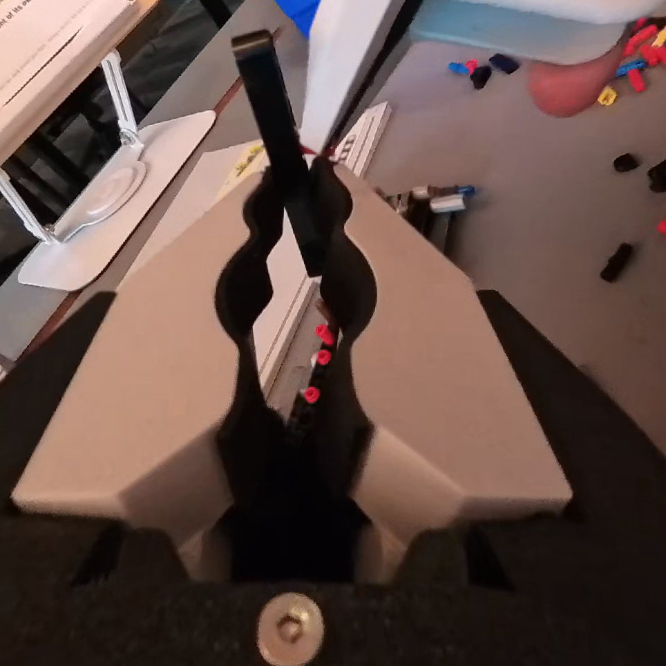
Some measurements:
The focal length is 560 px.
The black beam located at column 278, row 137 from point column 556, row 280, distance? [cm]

15.0cm

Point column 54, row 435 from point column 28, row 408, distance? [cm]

0.7cm

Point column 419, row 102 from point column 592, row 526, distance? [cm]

33.1cm

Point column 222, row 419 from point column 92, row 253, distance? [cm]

45.8cm

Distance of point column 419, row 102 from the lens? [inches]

13.7in

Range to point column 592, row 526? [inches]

2.7in

